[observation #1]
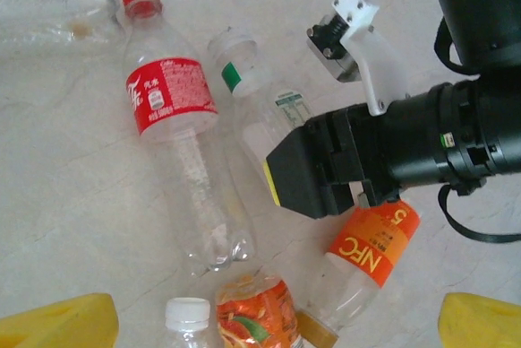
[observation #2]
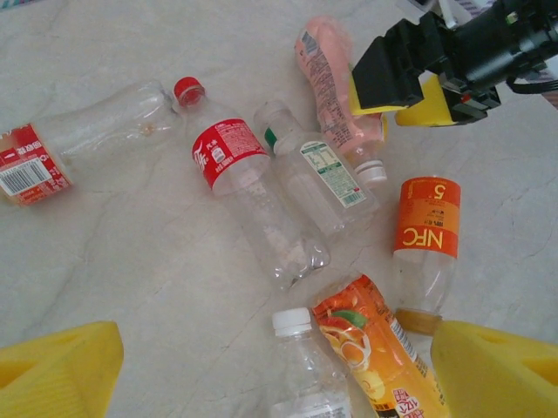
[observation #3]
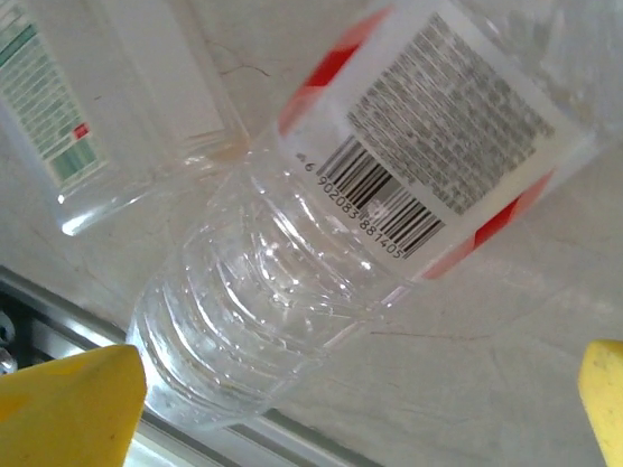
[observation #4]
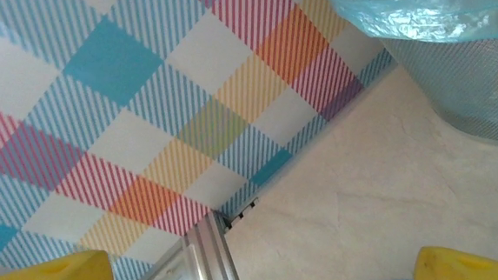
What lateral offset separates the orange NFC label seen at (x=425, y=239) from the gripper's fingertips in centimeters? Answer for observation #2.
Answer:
Maybe 14.1 centimeters to the right.
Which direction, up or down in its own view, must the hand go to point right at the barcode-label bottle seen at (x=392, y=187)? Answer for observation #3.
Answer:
The gripper should go up.
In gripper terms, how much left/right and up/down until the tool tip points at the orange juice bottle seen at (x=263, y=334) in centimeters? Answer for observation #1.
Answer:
Needs 0.9 centimeters to the left and 13.7 centimeters down to point at the orange juice bottle seen at (x=263, y=334).
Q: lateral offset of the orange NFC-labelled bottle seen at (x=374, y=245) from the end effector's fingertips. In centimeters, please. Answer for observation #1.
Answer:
It comes to 8.6 centimeters to the right.
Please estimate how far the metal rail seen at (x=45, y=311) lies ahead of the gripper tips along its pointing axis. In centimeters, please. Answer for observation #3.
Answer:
About 13.1 centimeters along the axis.
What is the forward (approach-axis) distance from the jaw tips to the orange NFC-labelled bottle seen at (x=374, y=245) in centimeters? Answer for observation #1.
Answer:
Close to 18.1 centimeters.
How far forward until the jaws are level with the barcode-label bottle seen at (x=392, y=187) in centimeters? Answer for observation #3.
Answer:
About 1.7 centimeters.
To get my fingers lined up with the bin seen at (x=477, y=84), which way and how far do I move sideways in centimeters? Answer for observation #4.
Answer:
My estimate is 19.0 centimeters to the right.
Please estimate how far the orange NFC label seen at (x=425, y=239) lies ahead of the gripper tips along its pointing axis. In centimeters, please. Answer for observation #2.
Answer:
Around 20.6 centimeters to go.
